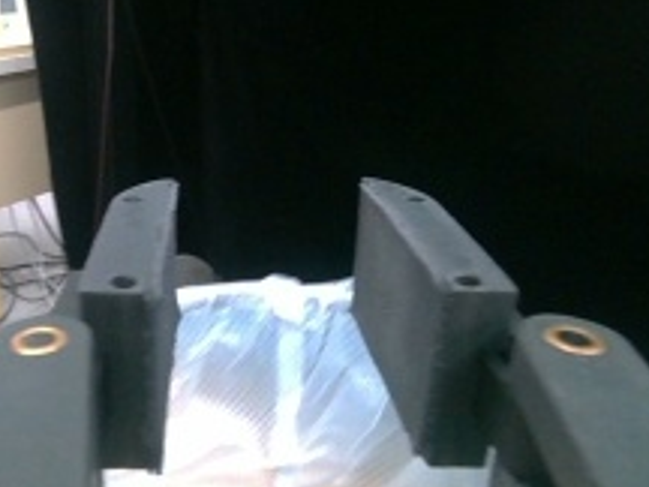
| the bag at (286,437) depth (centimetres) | 28.7 |
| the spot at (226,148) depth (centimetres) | 143.5 |
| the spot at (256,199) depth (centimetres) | 143.4 |
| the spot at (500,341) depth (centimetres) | 9.0 |
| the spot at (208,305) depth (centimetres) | 26.8 |
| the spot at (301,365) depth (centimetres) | 28.0 |
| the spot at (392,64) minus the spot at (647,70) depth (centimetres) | 19.7 |
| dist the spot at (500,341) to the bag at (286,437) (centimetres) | 21.2 |
